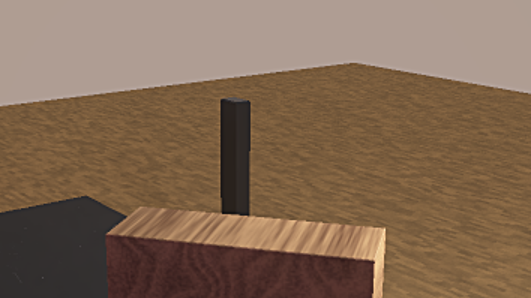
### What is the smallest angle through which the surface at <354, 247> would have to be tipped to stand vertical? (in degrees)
Approximately 90 deg

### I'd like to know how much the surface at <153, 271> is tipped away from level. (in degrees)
Approximately 90 deg

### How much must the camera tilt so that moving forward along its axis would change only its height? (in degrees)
Approximately 76 deg

